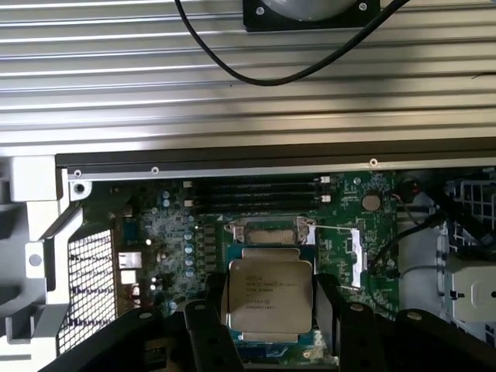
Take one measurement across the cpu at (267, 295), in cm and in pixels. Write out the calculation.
Physical size ≈ 4.2 cm
Opposite edges: (267, 249), (267, 342)
Size in pixels = 342 − 249 = 93 px
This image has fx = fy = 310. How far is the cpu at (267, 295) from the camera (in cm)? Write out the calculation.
Depth = focal length × physical size / size in pixels = 310 × 4.2 / 93 = 14.0 cm
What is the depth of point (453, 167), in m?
0.192
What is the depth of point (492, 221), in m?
0.284
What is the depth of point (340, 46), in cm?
36.3
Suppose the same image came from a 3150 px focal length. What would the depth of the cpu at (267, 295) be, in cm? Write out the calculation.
Depth = focal length × physical size / size in pixels = 3150 × 4.2 / 93 = 142.3 cm
